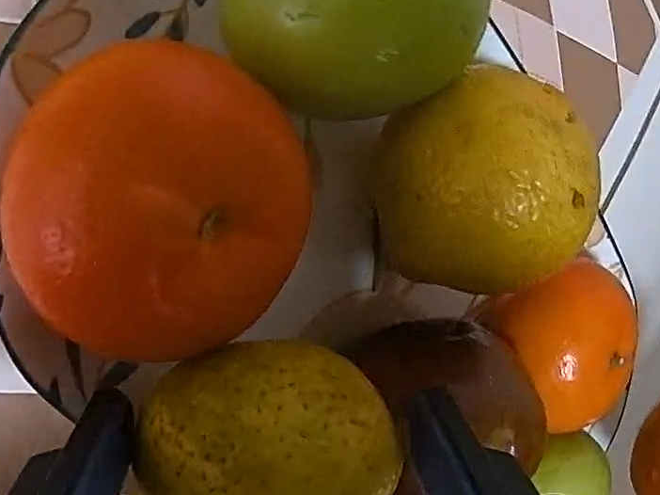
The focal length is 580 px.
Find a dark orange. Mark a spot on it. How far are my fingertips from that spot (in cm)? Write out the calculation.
Where the fingertips would meet: at (267, 396), depth ≈ 13.1 cm
Dark orange: at (157, 178), depth ≈ 9.0 cm
Forward = object depth - fingertip depth = 9.0 - 13.1 = -4.1 cm
Right of the fingertips ≈ -1.8 cm
Down from the fingertips ≈ -4.6 cm
Straight-line distance = sqrt(forward^2 + right^2 + down^2) = sqrt((-4.1)^2 + (-1.8)^2 + (-4.6)^2) = 6.4 cm
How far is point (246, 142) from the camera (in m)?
0.10
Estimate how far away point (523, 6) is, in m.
0.20
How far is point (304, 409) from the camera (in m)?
0.10
